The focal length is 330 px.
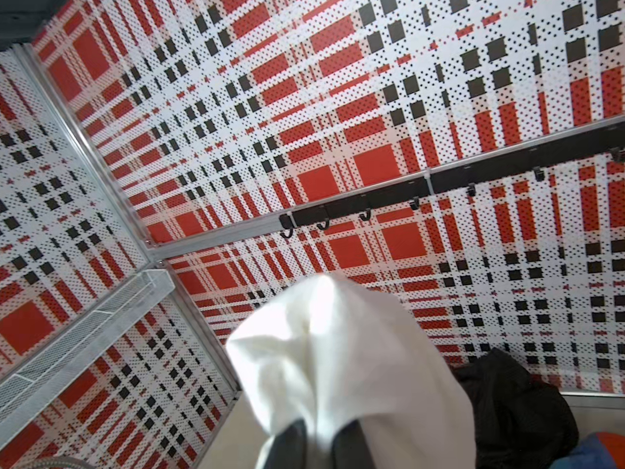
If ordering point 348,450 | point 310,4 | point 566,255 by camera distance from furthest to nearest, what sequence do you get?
point 566,255, point 310,4, point 348,450

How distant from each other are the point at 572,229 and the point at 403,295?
0.31 meters

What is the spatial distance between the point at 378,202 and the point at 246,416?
68.3cm

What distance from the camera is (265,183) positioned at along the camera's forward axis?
2.121 ft

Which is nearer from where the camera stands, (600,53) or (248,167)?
(600,53)

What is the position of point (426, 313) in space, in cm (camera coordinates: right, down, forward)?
(24.0, 15.4, 68.4)

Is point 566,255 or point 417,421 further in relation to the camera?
point 566,255

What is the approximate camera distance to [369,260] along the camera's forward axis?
662 mm

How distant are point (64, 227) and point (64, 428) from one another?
0.39 meters

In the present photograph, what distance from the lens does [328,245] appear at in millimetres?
677

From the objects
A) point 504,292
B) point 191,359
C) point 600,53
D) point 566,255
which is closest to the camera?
point 600,53

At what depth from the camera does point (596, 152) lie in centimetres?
39.0

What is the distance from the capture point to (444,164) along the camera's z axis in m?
0.48

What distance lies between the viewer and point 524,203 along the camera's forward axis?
19.35 inches

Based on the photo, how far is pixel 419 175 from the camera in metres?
0.50

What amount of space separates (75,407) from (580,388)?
3.298ft

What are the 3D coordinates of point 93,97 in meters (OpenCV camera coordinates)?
(-0.463, -0.274, 0.708)

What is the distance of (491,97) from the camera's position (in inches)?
17.09

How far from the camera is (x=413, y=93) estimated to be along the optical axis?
0.47 m

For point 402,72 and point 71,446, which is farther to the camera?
point 71,446

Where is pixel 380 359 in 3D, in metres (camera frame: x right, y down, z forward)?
(0.018, 0.031, 0.086)

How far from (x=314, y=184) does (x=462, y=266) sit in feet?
1.00

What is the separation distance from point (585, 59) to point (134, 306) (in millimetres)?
871
